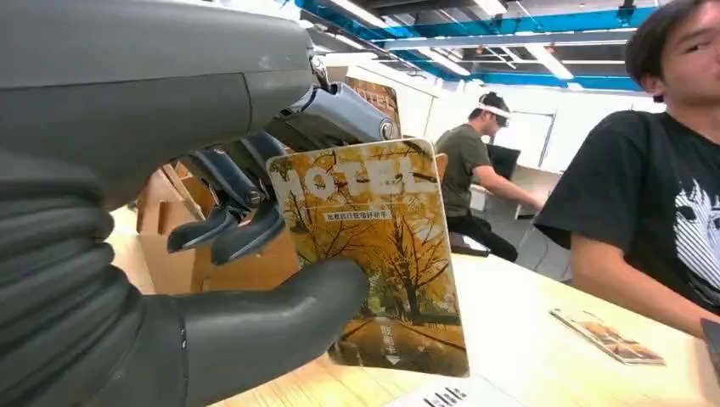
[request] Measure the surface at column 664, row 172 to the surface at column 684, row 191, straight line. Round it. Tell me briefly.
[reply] Around 4cm.
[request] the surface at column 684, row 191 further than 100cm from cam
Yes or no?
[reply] no
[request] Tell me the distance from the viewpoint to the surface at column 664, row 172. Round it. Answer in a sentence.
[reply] It's 55cm away.
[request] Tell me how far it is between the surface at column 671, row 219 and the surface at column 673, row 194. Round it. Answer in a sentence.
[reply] The distance is about 4cm.
